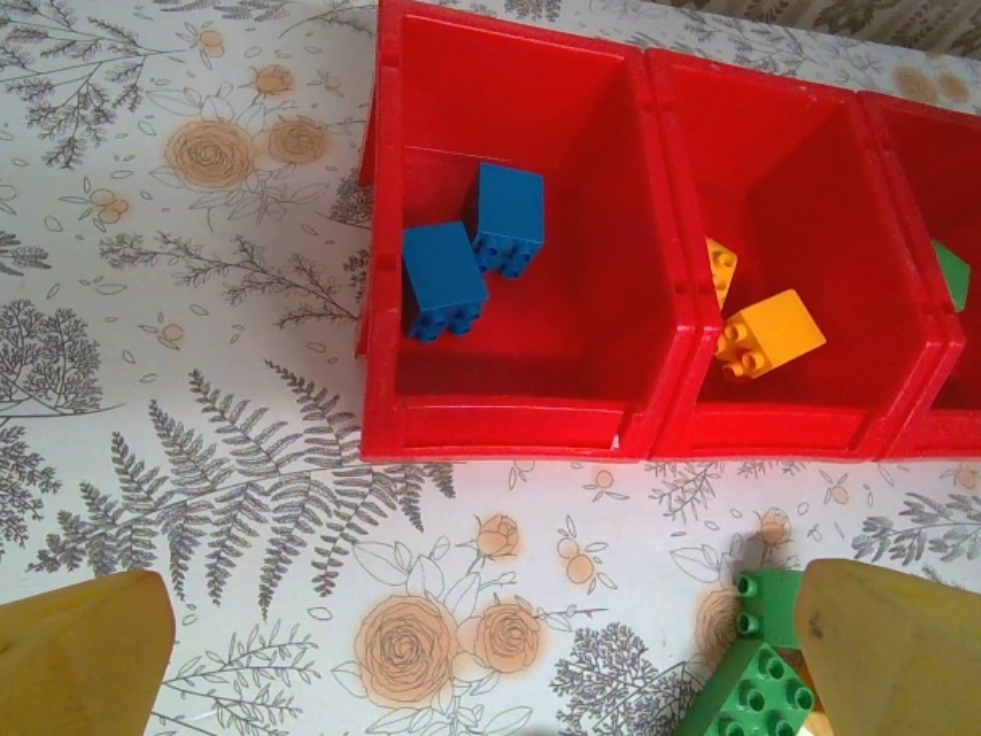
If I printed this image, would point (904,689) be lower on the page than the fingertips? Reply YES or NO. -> YES
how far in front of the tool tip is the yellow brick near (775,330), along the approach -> 21.1 cm
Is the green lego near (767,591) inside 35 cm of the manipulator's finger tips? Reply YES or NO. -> YES
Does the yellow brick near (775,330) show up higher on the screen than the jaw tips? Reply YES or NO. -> YES
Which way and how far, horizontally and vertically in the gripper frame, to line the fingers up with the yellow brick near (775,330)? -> 14.5 cm right, then 4.4 cm down
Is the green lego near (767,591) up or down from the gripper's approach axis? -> down
